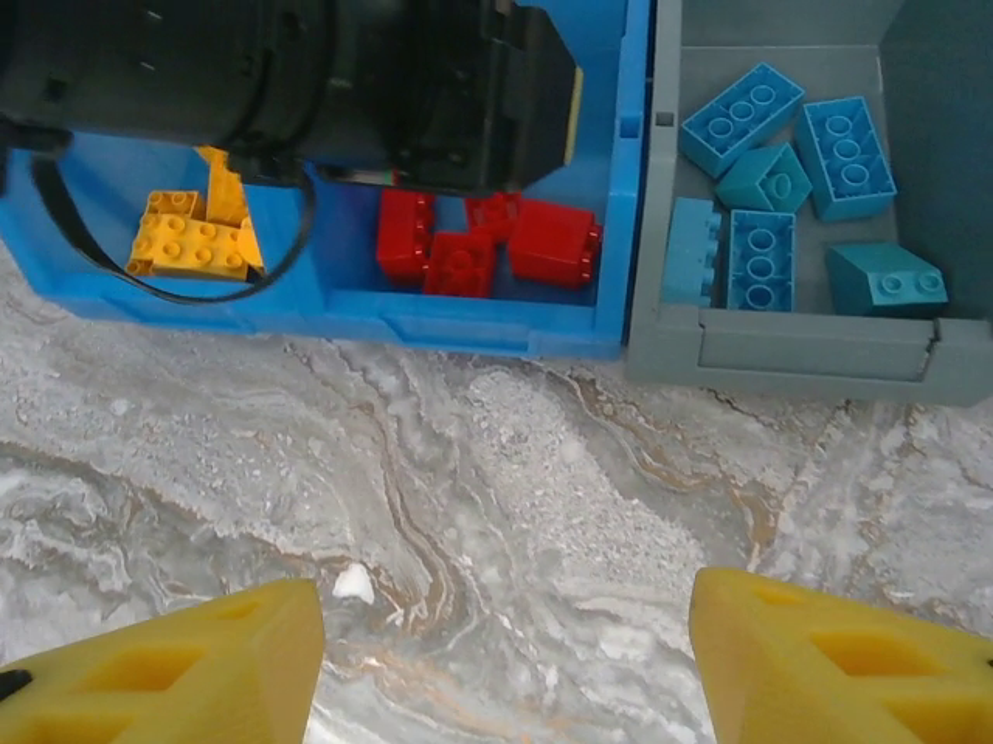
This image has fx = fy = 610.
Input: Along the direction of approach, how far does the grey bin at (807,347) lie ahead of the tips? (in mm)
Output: 167
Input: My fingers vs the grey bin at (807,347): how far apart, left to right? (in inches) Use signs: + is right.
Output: +5.2
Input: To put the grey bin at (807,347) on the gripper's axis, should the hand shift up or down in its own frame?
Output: down
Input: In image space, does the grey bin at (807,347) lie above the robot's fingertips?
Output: yes
